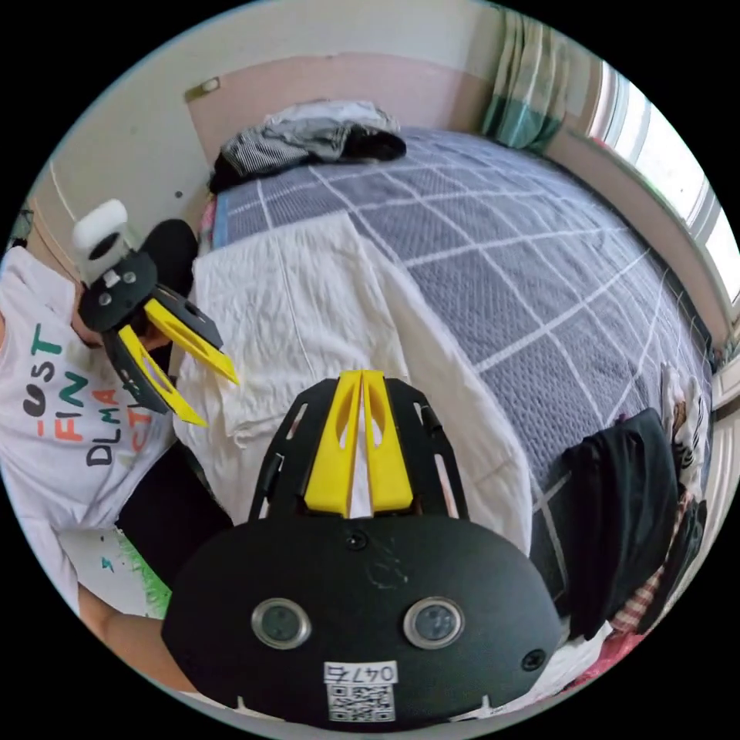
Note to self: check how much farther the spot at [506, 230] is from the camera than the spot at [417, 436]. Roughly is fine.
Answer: The range offset of the spot at [506, 230] beyond the spot at [417, 436] is 26 centimeters.
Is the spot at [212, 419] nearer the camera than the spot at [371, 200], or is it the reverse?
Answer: When the spot at [212, 419] and the spot at [371, 200] are compared by distance to the camera, the closer is the spot at [212, 419].
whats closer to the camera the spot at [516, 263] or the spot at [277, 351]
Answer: Looking at the spot at [516, 263] and the spot at [277, 351], the camera sits closer to the spot at [277, 351].
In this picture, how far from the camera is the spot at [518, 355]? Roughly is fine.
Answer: The depth of the spot at [518, 355] is 24 centimeters.
